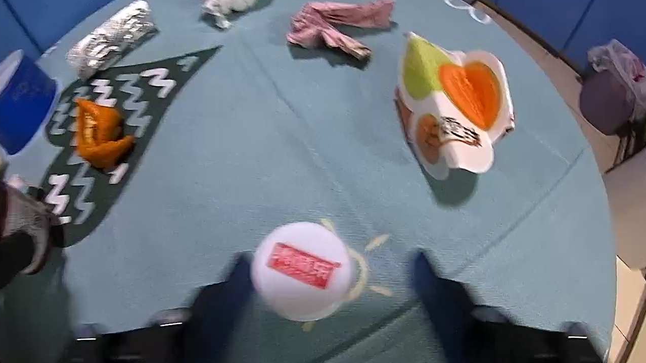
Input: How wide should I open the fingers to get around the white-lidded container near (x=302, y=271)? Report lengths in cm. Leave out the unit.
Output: 4.0
